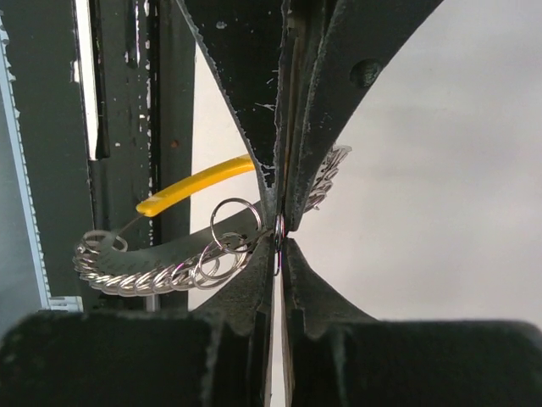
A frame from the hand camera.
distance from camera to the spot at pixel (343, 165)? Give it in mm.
approximately 398 mm
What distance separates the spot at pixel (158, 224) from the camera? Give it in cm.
approximately 41.4 cm
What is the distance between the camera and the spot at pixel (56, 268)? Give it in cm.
approximately 41.4 cm
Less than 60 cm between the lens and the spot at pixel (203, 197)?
yep
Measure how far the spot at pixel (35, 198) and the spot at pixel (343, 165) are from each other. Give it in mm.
approximately 324 mm
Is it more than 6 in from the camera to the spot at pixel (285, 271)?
nope
